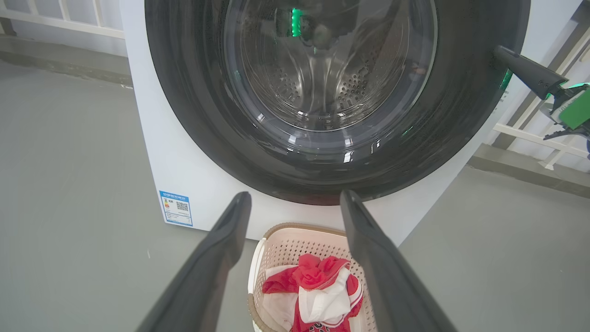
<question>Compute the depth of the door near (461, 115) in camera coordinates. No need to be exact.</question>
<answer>That's 12 inches.</answer>
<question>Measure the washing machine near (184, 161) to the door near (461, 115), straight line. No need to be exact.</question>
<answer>Roughly 19 inches.</answer>
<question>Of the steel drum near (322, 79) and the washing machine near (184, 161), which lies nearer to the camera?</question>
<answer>The steel drum sits closer.</answer>
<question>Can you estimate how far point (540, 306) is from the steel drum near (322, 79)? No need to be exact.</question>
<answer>About 35 inches apart.</answer>
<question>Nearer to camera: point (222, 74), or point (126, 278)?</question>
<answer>Point (222, 74) is closest.</answer>
